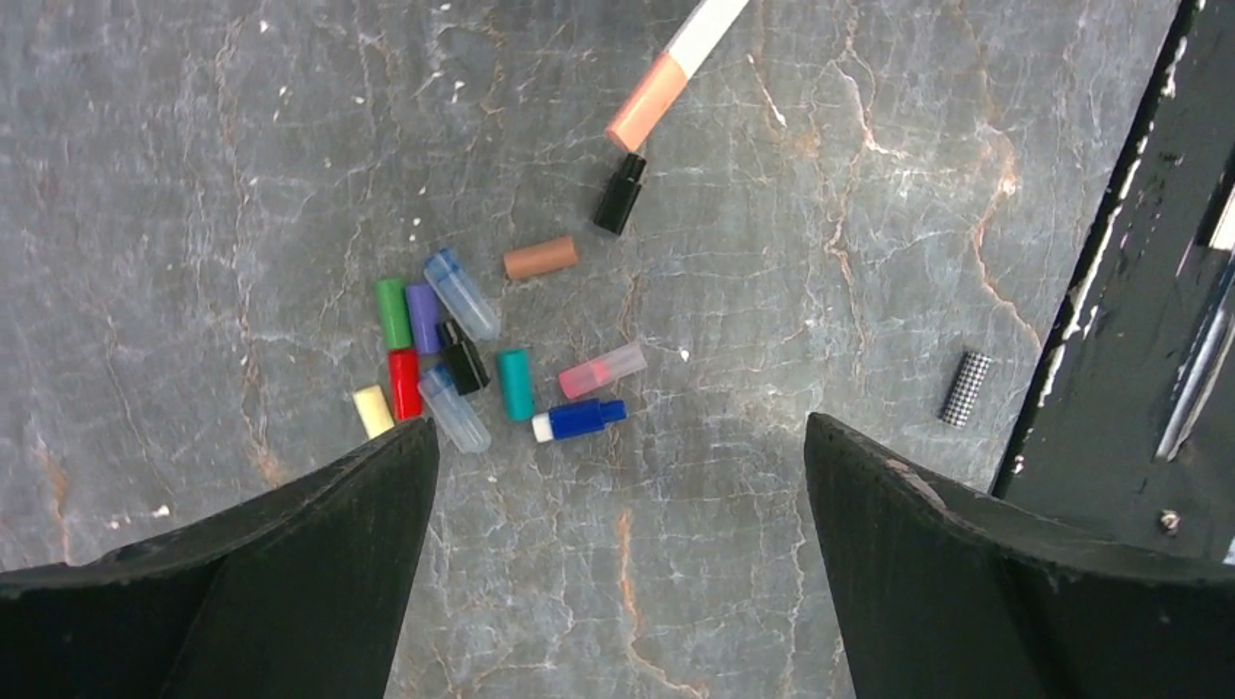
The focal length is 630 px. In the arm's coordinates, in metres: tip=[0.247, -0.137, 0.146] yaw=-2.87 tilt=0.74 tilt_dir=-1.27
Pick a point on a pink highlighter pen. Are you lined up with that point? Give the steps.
Pink highlighter pen: at (615, 364)
Going straight down, the gripper lands at: (627, 352)
Gap right in the image ≈ -0.006 m
Gap up in the image ≈ -0.006 m
Image right, in the arm's axes = (cos(yaw), sin(yaw)) = (cos(-2.87), sin(-2.87)) = (-0.963, -0.268)
Image up, in the arm's axes = (-sin(yaw), cos(yaw)) = (0.268, -0.963)
Move = gap right × image right + gap up × image up = -0.006 × (-0.963, -0.268) + (-0.006) × (0.268, -0.963) = (0.004, 0.007) m
New position = tip + move = (0.247, -0.137) + (0.004, 0.007) = (0.251, -0.130) m
Length of the move = √(0.004² + 0.007²) = 0.008 m
Lined up (within 0.02 m)? 0.008 < 0.02, so yes
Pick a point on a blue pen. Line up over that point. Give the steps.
Blue pen: at (580, 418)
Going straight down, the gripper lands at: (627, 352)
Gap right in the image ≈ -0.021 m
Gap up in the image ≈ -0.030 m
Image right, in the arm's axes = (cos(yaw), sin(yaw)) = (cos(-2.87), sin(-2.87)) = (-0.963, -0.268)
Image up, in the arm's axes = (-sin(yaw), cos(yaw)) = (0.268, -0.963)
Move = gap right × image right + gap up × image up = -0.021 × (-0.963, -0.268) + (-0.030) × (0.268, -0.963) = (0.012, 0.035) m
New position = tip + move = (0.247, -0.137) + (0.012, 0.035) = (0.259, -0.102) m
Length of the move = √(0.012² + 0.035²) = 0.037 m
Already lined up (within 0.02 m)? 0.037 ≥ 0.02, so no
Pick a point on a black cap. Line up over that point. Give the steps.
Black cap: at (624, 188)
Going straight down, the gripper lands at: (627, 352)
Gap right in the image ≈ -0.001 m
Gap up in the image ≈ 0.070 m
Image right, in the arm's axes = (cos(yaw), sin(yaw)) = (cos(-2.87), sin(-2.87)) = (-0.963, -0.268)
Image up, in the arm's axes = (-sin(yaw), cos(yaw)) = (0.268, -0.963)
Move = gap right × image right + gap up × image up = -0.001 × (-0.963, -0.268) + 0.070 × (0.268, -0.963) = (0.020, -0.067) m
New position = tip + move = (0.247, -0.137) + (0.020, -0.067) = (0.267, -0.204) m
Length of the move = √(0.020² + (-0.067)²) = 0.070 m
Already lined up (within 0.02 m)? 0.070 ≥ 0.02, so no
